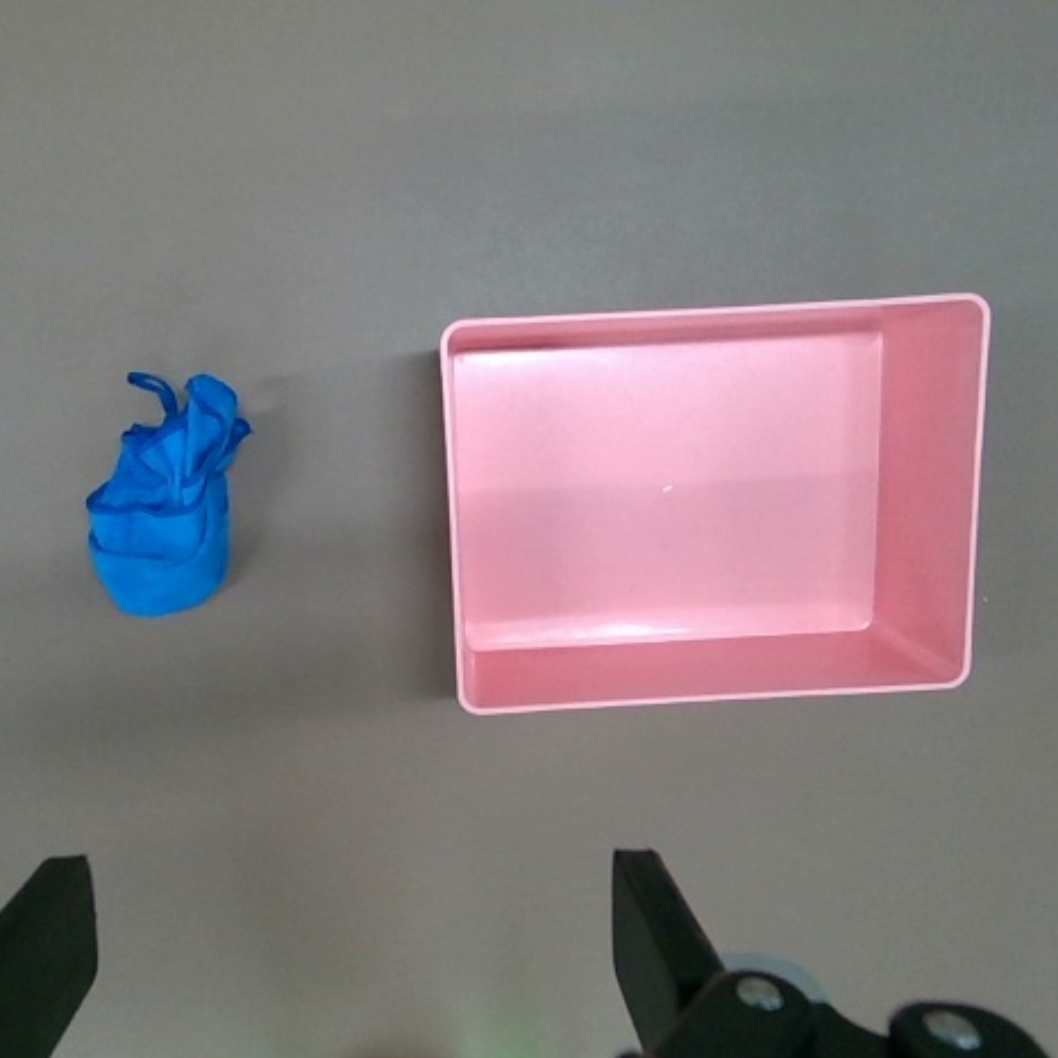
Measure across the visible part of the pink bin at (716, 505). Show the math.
Real span: about 32.8 cm
Edges: (451, 517), (977, 490)
Span in the image = sqrt((977 - 451)^2 + (517 - 490)^2) = 527 px
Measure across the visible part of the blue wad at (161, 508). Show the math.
Real span: about 14.6 cm
Edges: (143, 613), (179, 405)
Span in the image = sqrt((179 - 143)^2 + (613 - 405)^2) = 211 px
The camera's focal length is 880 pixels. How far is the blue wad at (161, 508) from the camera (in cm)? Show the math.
Depth = focal length * real span / span in the image = 880 * 14.6 / 211 = 60.9 cm
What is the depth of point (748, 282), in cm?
59.2
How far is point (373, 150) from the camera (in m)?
0.580
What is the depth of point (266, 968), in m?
0.690
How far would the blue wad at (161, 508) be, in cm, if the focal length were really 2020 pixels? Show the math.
Depth = focal length * real span / span in the image = 2020 * 14.6 / 211 = 139.8 cm
